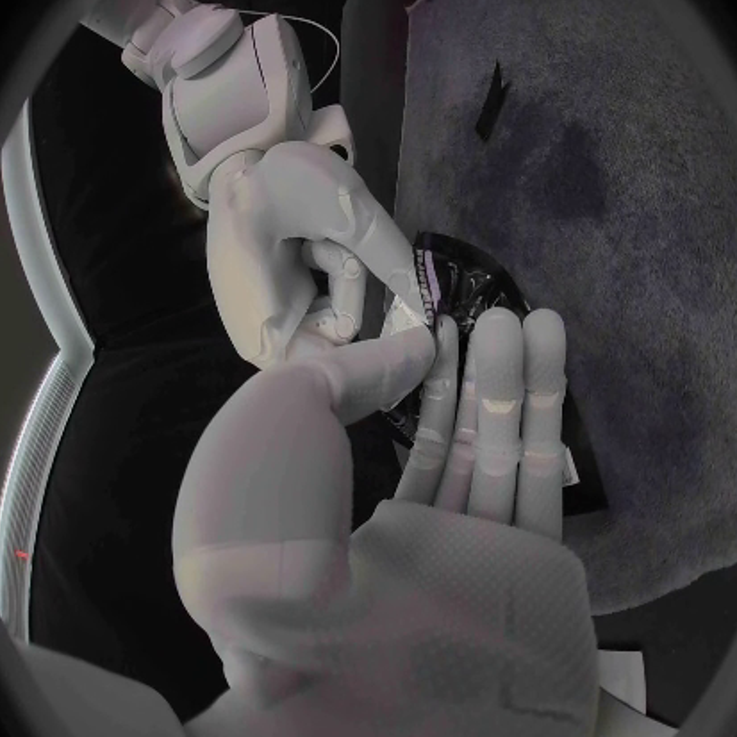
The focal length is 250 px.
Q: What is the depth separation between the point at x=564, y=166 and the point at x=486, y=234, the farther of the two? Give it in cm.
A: 5.7cm
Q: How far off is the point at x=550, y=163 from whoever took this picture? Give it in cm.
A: 7.3cm
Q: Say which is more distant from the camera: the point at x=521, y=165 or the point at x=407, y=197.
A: The point at x=407, y=197
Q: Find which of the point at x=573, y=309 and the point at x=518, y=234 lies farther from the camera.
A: The point at x=518, y=234
